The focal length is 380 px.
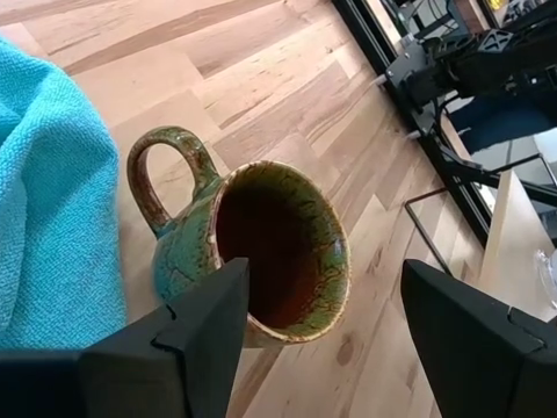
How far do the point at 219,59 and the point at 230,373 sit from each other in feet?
1.14

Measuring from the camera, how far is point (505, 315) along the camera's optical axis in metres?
0.07

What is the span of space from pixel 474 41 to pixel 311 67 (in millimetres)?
255

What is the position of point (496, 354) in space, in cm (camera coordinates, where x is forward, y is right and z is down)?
(6.2, 3.7, 2.5)

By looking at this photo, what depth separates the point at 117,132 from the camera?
286mm

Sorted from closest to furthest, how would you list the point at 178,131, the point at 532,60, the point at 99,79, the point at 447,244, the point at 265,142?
the point at 178,131 < the point at 99,79 < the point at 265,142 < the point at 532,60 < the point at 447,244

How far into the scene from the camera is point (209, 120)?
0.35 meters

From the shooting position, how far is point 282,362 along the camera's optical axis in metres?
0.32

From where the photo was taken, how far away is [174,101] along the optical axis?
32.8 centimetres

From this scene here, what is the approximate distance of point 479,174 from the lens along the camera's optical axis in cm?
61.7

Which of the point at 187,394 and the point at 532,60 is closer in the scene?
the point at 187,394

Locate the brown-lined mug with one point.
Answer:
(255,256)

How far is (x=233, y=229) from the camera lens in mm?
267

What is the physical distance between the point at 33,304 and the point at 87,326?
0.03 meters

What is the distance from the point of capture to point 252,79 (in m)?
0.40

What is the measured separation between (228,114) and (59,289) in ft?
0.71

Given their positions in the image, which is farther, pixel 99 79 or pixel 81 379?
pixel 99 79

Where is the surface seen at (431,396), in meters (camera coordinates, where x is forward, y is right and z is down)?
(0.446, 0.187, 0.230)
